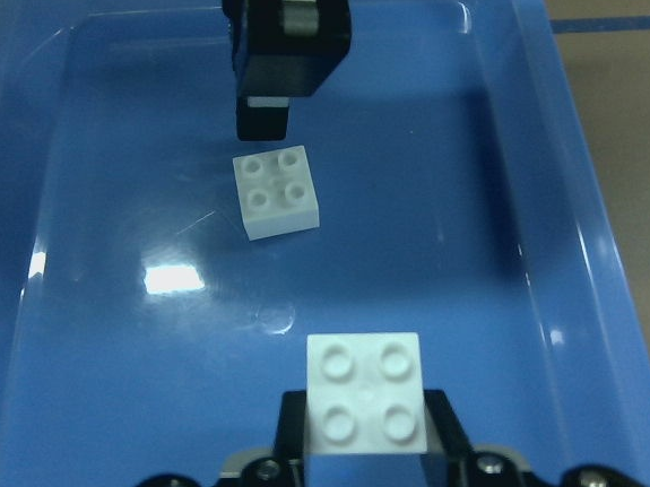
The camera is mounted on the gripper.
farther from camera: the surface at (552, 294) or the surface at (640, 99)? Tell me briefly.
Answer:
I'd go with the surface at (640, 99).
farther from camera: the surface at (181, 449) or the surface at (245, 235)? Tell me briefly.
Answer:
I'd go with the surface at (245, 235).
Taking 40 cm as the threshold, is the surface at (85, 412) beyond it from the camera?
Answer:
no
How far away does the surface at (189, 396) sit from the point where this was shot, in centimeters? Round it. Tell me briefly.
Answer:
Estimated at 21 cm.
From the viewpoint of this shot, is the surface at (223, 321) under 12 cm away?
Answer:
no
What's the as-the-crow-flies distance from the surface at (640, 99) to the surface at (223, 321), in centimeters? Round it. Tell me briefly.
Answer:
Just about 23 cm.
